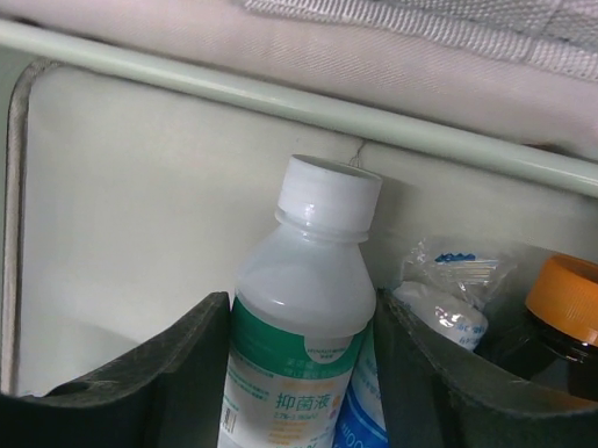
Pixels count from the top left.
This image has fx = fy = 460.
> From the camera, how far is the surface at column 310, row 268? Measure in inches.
5 inches
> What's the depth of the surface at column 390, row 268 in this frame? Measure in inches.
6 inches
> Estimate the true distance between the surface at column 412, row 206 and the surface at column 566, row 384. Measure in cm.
7 centimeters
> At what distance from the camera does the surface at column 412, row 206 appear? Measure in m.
0.16 meters
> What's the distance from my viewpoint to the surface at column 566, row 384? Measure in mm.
121 millimeters
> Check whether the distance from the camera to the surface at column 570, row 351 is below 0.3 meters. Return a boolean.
true
